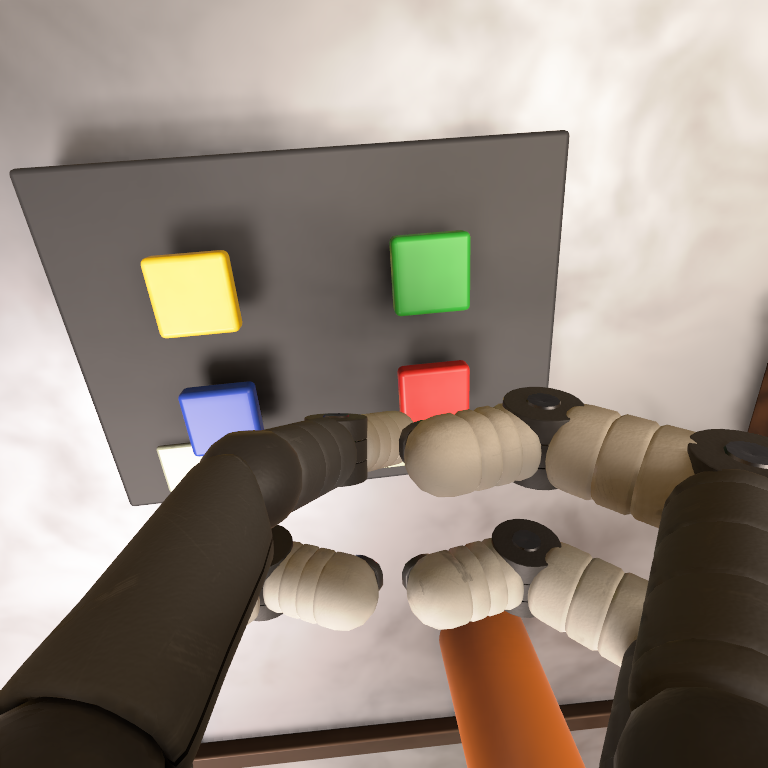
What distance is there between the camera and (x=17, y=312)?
17.8 cm

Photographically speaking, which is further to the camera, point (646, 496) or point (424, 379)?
point (424, 379)

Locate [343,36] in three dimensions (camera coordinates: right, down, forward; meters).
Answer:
(-0.014, -0.118, 0.153)

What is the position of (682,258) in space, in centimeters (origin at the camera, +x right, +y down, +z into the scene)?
(12.9, -5.4, 19.6)

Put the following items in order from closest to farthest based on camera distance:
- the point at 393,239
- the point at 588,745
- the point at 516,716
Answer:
the point at 393,239 → the point at 516,716 → the point at 588,745

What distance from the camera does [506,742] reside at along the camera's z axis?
19.9 centimetres

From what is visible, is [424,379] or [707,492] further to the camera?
[424,379]

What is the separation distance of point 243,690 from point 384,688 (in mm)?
88

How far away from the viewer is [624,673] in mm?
82

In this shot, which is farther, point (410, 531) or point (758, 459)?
point (410, 531)

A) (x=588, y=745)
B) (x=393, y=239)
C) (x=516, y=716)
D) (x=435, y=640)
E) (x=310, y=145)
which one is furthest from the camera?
(x=588, y=745)

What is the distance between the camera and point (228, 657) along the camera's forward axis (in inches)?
2.12

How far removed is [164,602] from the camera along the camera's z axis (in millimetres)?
50

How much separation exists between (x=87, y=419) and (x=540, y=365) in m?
0.20

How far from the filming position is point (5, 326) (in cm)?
18.0

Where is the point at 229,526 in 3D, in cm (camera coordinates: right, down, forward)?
(-2.1, 2.0, 6.2)

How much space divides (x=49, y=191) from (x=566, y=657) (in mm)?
363

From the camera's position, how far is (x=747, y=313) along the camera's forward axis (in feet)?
0.69

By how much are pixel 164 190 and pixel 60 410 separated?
0.372 feet

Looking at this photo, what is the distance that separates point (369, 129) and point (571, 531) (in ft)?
0.74

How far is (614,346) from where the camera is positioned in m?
0.21

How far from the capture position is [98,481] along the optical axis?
0.692 ft

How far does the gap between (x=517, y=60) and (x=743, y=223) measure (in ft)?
0.39
